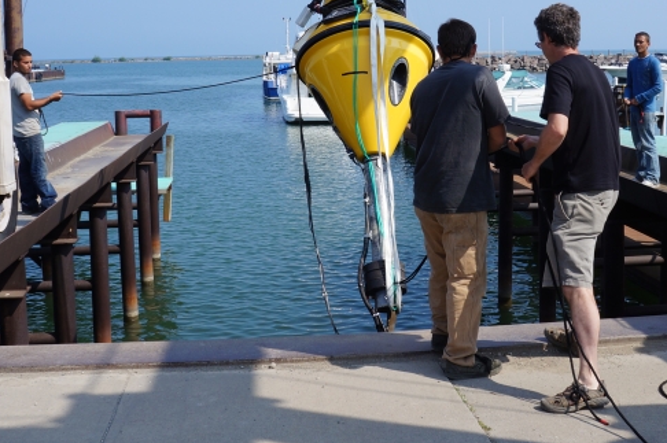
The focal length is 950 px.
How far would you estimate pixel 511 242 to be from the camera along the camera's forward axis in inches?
464

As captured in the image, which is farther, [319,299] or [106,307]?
[319,299]

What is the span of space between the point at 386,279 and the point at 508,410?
10.7 ft

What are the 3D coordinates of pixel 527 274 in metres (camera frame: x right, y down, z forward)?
(3.08, 0.85, 15.06)

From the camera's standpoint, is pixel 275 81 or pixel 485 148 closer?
pixel 485 148

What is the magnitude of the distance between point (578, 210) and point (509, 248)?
7.63 meters

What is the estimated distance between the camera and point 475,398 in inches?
180

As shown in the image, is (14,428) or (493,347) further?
(493,347)

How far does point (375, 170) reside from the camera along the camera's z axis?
7721mm

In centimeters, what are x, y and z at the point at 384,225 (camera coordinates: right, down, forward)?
(42, 3, 767)

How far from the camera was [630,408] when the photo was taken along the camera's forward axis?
436 centimetres

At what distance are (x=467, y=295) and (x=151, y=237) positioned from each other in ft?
38.4

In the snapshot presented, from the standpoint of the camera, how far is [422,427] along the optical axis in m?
4.24

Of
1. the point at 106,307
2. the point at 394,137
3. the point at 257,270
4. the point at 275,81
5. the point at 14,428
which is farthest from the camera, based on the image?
the point at 275,81

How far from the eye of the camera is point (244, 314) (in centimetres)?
1294

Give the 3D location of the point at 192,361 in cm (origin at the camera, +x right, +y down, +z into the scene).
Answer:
(-73, 72, 502)

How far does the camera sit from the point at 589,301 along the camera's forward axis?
4.45 metres

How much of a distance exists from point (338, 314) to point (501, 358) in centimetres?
756

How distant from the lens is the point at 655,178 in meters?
11.6

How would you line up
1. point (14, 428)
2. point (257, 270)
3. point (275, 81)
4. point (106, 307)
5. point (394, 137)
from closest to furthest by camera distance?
point (14, 428)
point (394, 137)
point (106, 307)
point (257, 270)
point (275, 81)

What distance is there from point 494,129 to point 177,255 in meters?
12.7

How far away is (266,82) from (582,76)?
68240mm

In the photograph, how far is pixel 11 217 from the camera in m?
8.23
